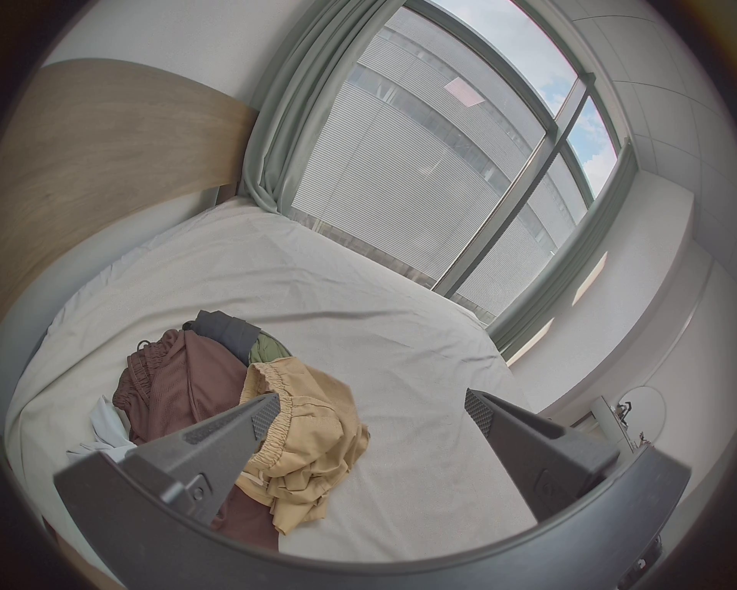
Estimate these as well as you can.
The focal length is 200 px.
- pixel [409, 250] z-depth: 56.1 in
- pixel [333, 327] z-depth: 23.7 in
- pixel [335, 382] z-depth: 15.8 in
- pixel [327, 189] z-depth: 44.3 in
